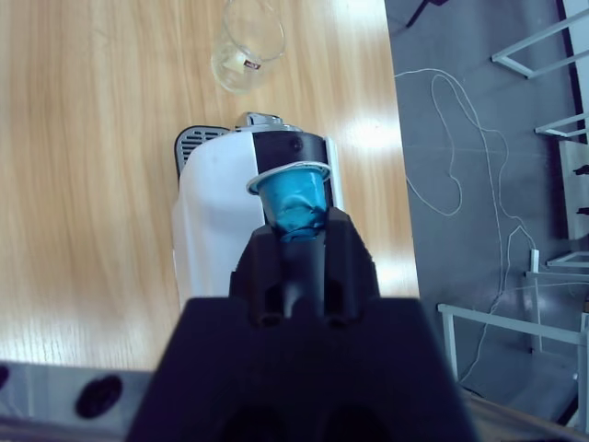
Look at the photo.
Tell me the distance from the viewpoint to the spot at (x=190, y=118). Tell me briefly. Somewhere near 337 mm.
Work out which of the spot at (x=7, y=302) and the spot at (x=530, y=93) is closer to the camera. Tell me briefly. Closer: the spot at (x=7, y=302)
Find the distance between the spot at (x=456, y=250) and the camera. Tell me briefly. 1859 mm, roughly.
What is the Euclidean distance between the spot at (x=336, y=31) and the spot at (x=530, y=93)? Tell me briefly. 3150 mm or so.
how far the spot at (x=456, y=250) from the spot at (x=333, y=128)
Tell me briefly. Roughly 1751 mm.
